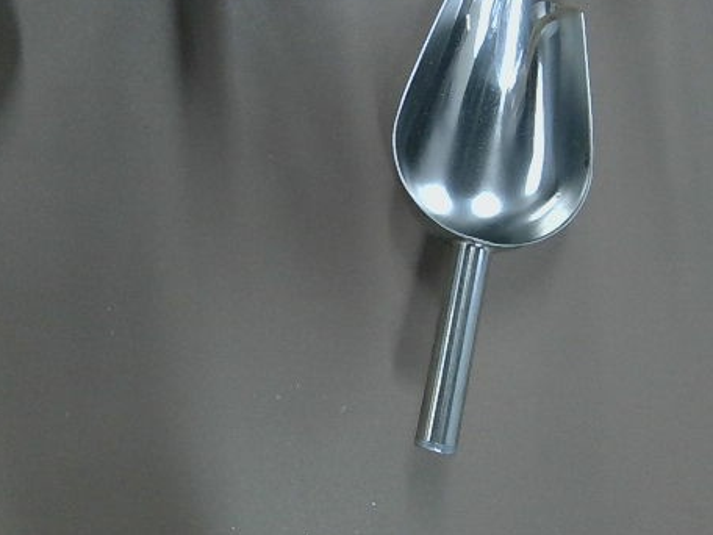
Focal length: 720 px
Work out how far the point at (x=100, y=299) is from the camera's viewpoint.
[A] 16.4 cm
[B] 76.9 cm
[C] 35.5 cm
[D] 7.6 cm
C
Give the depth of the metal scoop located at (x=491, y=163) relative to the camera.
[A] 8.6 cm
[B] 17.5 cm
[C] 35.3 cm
C
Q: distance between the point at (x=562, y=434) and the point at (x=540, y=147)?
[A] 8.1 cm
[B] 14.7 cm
B
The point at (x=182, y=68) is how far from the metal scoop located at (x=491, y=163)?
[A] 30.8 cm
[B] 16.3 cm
B
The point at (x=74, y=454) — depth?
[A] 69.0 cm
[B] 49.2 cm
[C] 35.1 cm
C
